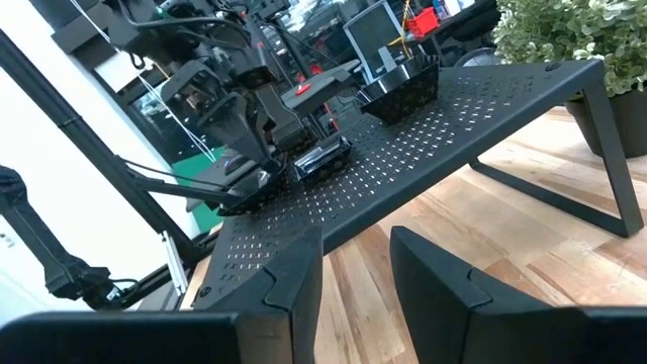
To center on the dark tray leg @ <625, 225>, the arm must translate right.
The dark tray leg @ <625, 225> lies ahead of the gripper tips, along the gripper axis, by 13.8 centimeters.
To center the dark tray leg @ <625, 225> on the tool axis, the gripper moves 22.6 centimeters right and 6.8 centimeters down.
